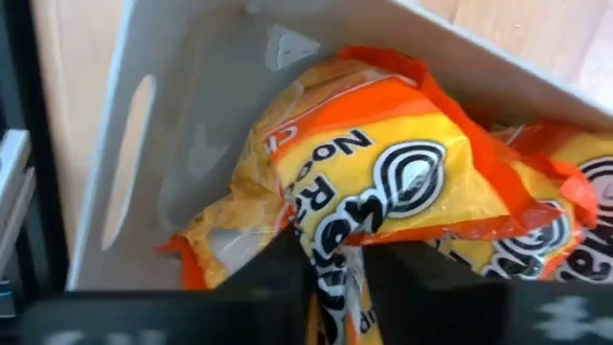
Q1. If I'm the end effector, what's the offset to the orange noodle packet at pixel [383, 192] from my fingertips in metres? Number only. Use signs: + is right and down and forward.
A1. (0.008, -0.026, -0.029)

